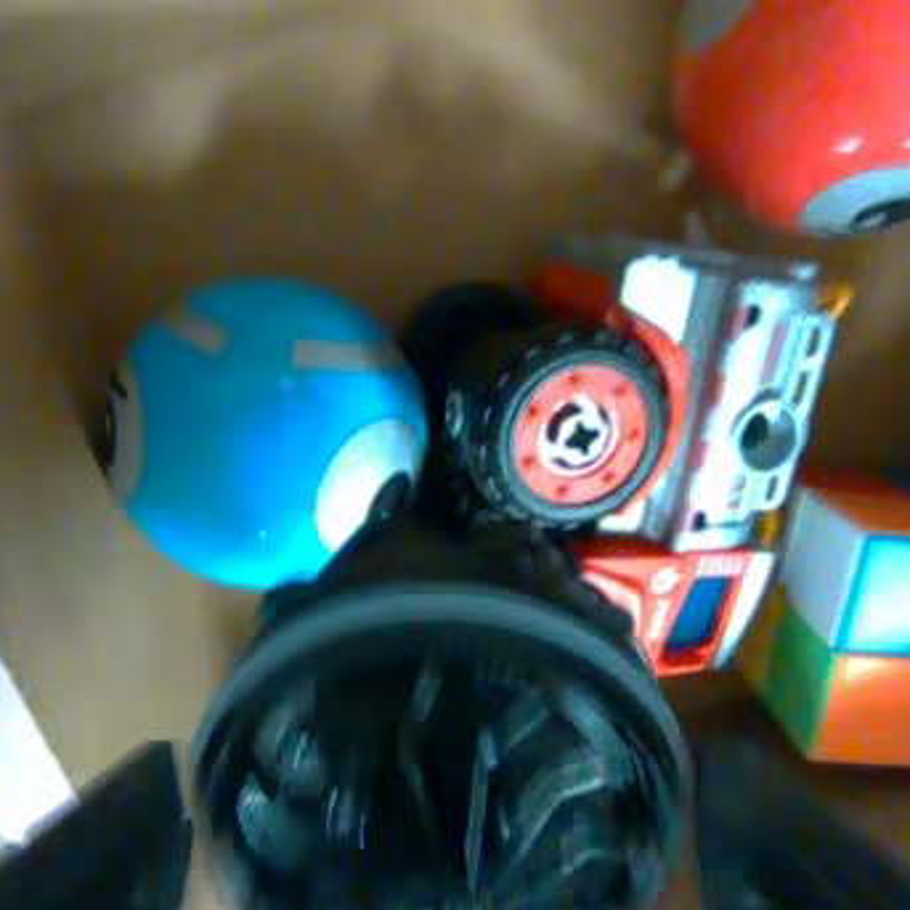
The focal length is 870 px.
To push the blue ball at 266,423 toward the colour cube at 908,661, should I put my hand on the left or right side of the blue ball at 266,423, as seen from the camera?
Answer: Left
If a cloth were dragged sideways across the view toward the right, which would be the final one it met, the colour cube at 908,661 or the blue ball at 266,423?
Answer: The colour cube
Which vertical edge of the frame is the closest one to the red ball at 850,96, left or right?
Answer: Right
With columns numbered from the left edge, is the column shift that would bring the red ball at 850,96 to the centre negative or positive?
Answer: Negative
